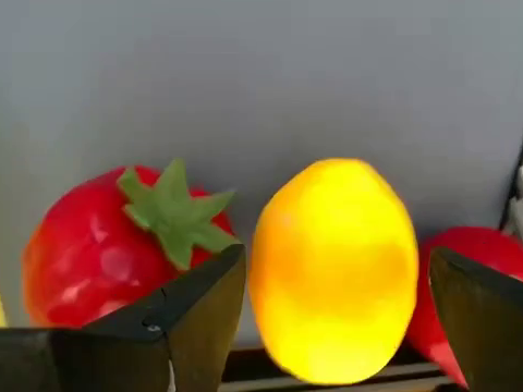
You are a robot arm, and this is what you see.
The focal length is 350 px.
Q1. A gripper sweeps horizontally across the image from the left edge to the right edge. Which does it pass first, the strawberry @ (121, 249) or the lemon @ (331, 267)?
A1. the strawberry

Q2. Would a small move of the gripper to the camera's left take it farther from the strawberry @ (121, 249)?
A2. no

